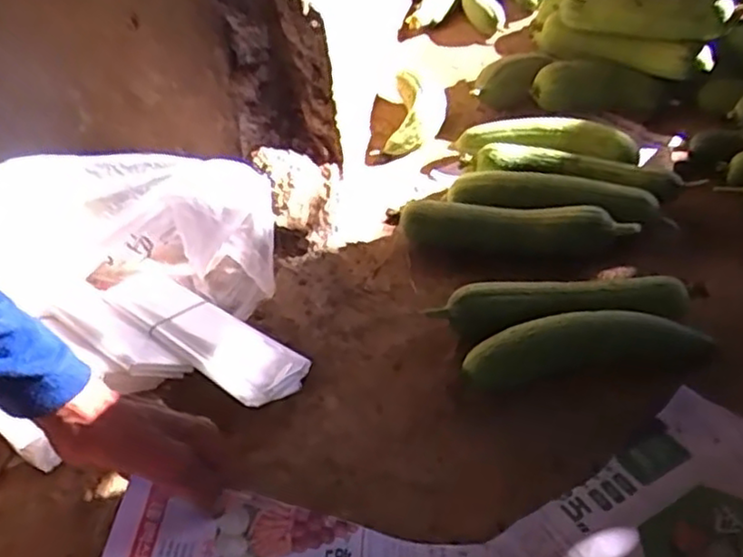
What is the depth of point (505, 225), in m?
0.693
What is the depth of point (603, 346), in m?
0.577
